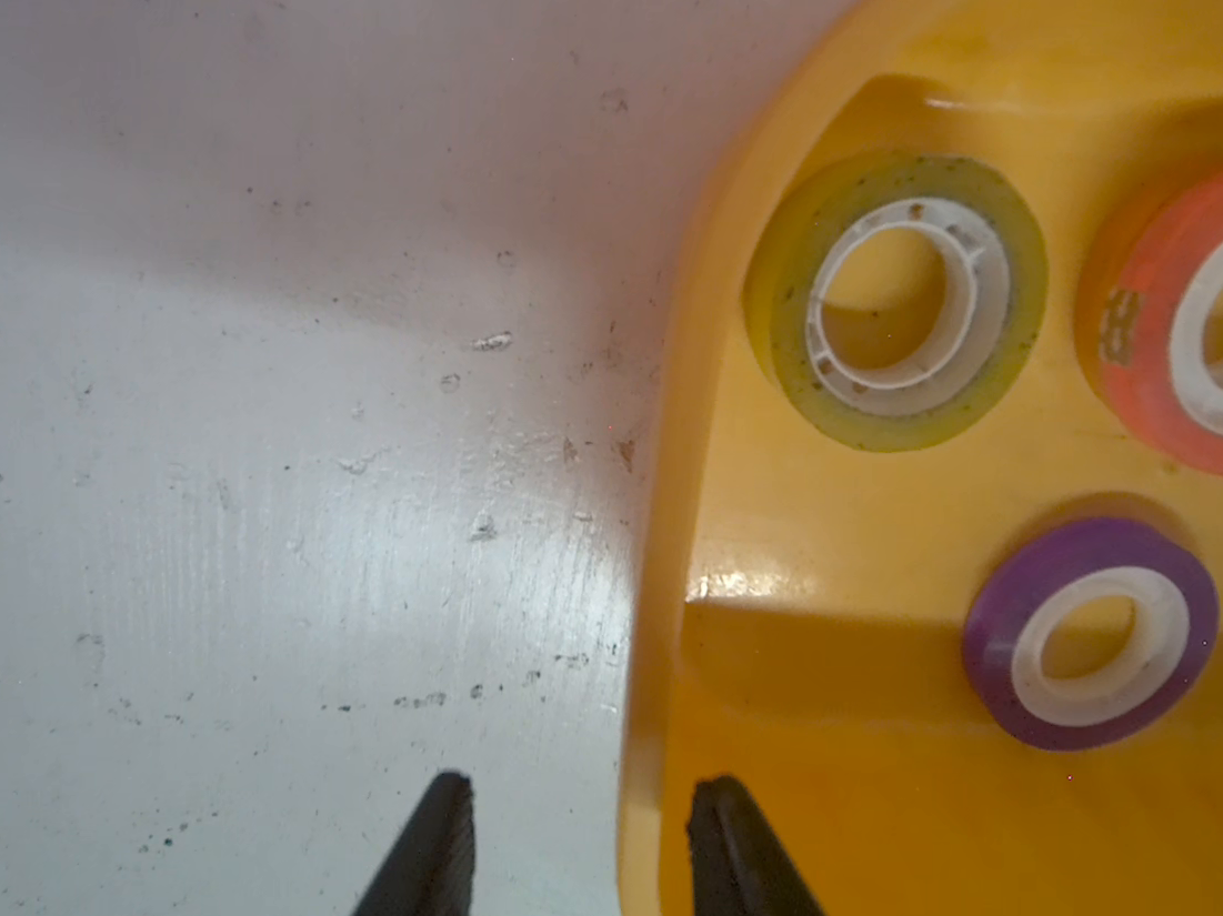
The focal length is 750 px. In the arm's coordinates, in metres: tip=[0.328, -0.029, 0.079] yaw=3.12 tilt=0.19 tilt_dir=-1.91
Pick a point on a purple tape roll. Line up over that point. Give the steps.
Purple tape roll: pixel (1099, 559)
Spot straight below the gripper: (557, 552)
Offset right in the picture ~ 0.115 m
Offset up in the picture ~ -0.002 m
Picture right, in the arm's axes = (cos(yaw), sin(yaw)) = (cos(3.12), sin(3.12)) = (-1.000, 0.022)
Picture up, in the arm's axes = (-sin(yaw), cos(yaw)) = (-0.022, -1.000)
Move = offset right * picture right + offset up * picture up = 0.115 * (-1.000, 0.022) + (-0.002) * (-0.022, -1.000) = (-0.115, 0.005) m
Target = tip + move = (0.328, -0.029) + (-0.115, 0.005) = (0.213, -0.024) m
Length of the move = sqrt((-0.115)**2 + 0.005**2) = 0.115 m
Lined up before the move (within 0.02 m)? 0.115 >= 0.02, so no
